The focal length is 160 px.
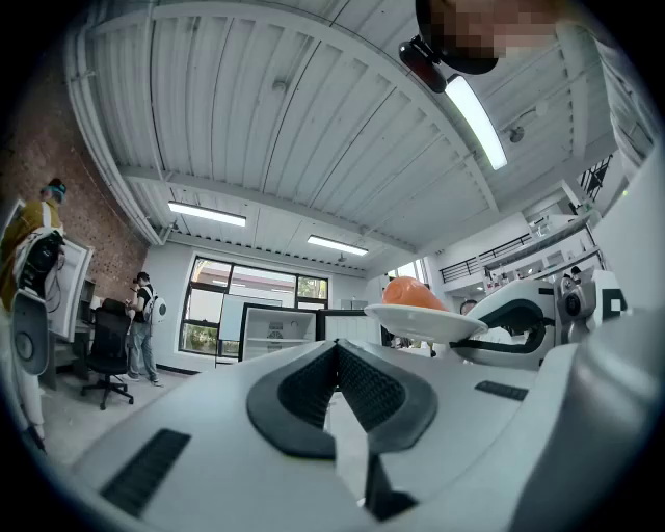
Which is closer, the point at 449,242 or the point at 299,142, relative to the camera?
the point at 299,142

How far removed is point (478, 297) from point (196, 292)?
12.126 m

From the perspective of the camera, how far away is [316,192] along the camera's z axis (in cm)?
207.4

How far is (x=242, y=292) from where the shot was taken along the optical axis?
346.6cm

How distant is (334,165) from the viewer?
1.694 m

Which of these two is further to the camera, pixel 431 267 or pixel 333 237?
pixel 431 267

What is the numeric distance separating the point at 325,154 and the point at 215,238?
3069 mm

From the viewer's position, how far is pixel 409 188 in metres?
1.989

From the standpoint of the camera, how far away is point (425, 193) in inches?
80.73

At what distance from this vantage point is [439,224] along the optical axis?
273.8 cm

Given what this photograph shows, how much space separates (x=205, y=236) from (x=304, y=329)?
350.6cm

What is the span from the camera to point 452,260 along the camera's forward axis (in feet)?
23.284

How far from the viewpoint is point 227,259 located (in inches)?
132.89

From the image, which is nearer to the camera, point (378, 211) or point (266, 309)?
point (266, 309)

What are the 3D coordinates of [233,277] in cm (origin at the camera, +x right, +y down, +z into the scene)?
(-247.0, 31.1, 343.7)

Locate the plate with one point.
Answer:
(421, 322)

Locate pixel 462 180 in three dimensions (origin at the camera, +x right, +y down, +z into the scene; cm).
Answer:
(184.8, -122.8, 172.7)

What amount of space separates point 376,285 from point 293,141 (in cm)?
480.8
